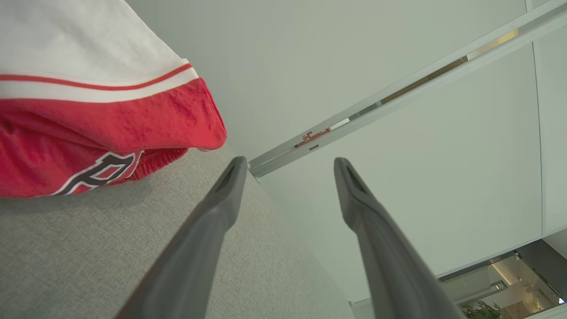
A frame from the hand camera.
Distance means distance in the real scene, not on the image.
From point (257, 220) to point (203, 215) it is 363 mm.
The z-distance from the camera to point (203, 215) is 73 mm.
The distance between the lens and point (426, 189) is 835 mm.
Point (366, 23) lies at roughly 620 mm from the camera.
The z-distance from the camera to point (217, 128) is 182 mm.
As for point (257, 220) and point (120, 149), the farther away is point (257, 220).
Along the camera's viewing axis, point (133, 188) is 222 mm out.
